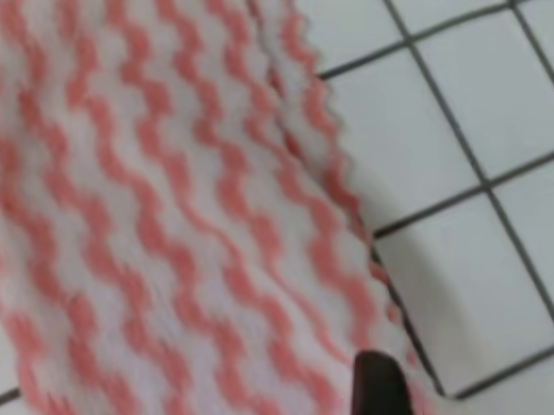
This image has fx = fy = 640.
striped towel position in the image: (160,224)
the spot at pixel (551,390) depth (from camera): 187 millimetres.
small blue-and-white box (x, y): No small blue-and-white box in view.
